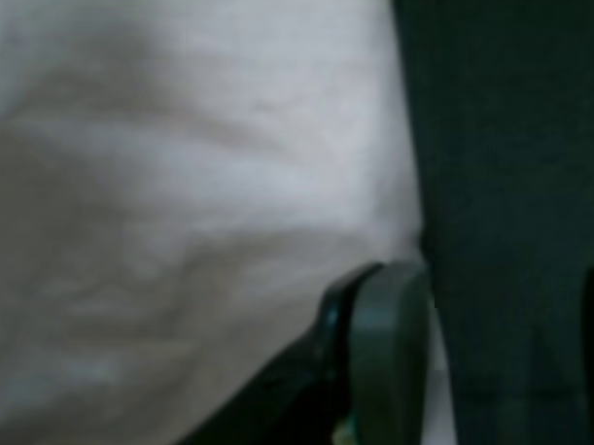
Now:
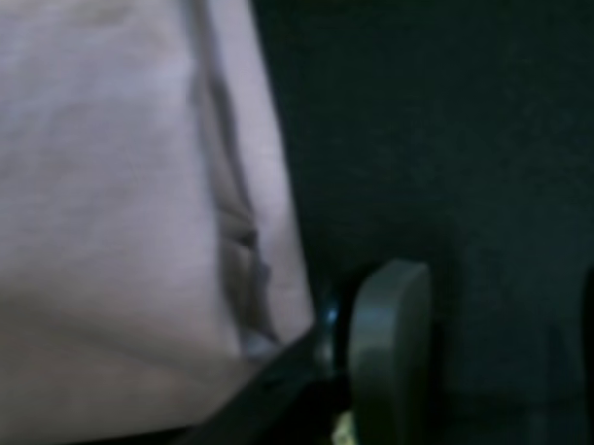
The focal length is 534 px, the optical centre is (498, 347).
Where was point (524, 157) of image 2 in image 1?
[562, 156]
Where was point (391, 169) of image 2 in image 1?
[435, 154]
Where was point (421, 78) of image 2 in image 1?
[473, 69]
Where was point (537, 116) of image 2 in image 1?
[578, 117]
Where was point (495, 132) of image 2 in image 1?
[537, 129]
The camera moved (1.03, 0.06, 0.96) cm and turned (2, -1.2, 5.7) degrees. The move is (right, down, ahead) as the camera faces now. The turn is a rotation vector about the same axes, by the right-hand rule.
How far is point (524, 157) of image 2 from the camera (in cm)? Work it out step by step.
In image 1: (562, 156)
Lens distortion: small
Corrected for the turn = (562, 156) rotated by (-2, 1.2, -5.7) degrees = (554, 170)
Shift in x = 554 − 524 = 30 px
Pixels from centre = 554 − 498 = 56 px
Depth = (focal length × move right − pixels from centre × move ahead) ÷ shift = (534 × 1.03 − 56 × 0.96) ÷ 30 = (550.02 − 53.76) ÷ 30 = 496.26 ÷ 30 = 16.5 cm
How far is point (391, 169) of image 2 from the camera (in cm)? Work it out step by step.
In image 1: (435, 154)
Lens distortion: small
Corrected for the turn = (435, 154) rotated by (-2, 1.2, -5.7) degrees = (429, 182)
Shift in x = 429 − 391 = 38 px
Pixels from centre = 429 − 498 = -69 px
Depth = (focal length × move right − pixels from centre × move ahead) ÷ shift = (534 × 1.03 − (-69) × 0.96) ÷ 38 = (550.02 − (-66.24)) ÷ 38 = 616.26 ÷ 38 = 16.2 cm
